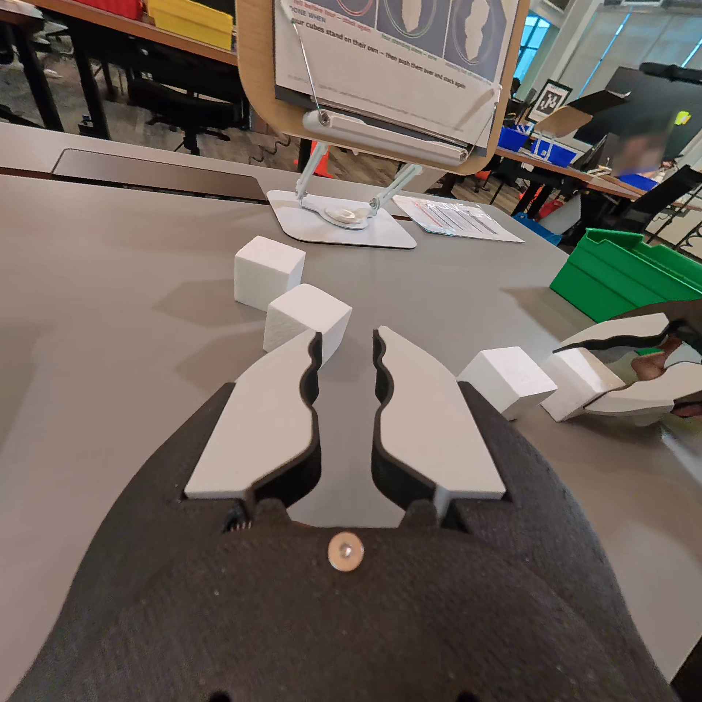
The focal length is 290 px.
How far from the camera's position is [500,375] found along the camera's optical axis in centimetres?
23.3

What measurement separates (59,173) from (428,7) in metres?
0.461

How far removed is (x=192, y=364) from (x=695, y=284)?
0.764 m

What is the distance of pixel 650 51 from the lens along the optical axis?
4.987 metres

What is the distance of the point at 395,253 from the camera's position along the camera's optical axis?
1.495 feet

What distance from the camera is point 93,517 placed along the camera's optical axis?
146 millimetres

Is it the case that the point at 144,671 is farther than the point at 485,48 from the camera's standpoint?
No

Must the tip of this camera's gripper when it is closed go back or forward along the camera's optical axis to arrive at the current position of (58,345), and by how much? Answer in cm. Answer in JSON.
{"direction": "forward", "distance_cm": 6.0}

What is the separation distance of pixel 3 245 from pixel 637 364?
2.008 ft

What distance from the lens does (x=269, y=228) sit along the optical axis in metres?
0.403

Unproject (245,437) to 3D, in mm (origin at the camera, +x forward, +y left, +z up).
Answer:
(75, 27, -22)

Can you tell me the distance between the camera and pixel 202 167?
49.1cm

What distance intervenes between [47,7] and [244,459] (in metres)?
1.786

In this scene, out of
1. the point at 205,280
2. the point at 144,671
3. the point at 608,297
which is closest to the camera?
the point at 144,671

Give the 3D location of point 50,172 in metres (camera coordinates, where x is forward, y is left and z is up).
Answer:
(0.355, 0.362, 0.215)

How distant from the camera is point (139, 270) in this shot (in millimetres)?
278

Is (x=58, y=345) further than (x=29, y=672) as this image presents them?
Yes

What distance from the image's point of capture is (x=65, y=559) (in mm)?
133

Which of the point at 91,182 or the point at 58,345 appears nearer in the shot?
the point at 58,345

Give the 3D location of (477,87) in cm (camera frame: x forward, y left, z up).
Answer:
(36.1, -15.5, 32.3)

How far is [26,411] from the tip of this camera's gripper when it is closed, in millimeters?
194

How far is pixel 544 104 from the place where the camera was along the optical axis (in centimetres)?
279.9

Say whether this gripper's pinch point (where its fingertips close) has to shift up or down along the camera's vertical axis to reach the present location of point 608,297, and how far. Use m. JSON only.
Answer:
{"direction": "up", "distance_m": 0.073}

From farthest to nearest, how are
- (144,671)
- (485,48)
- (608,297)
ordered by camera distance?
(608,297) > (485,48) > (144,671)

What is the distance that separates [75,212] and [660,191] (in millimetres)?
3760

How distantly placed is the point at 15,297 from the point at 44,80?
189.7cm

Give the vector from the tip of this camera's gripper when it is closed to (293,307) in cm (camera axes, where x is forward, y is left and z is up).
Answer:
(7.7, 4.2, 2.3)
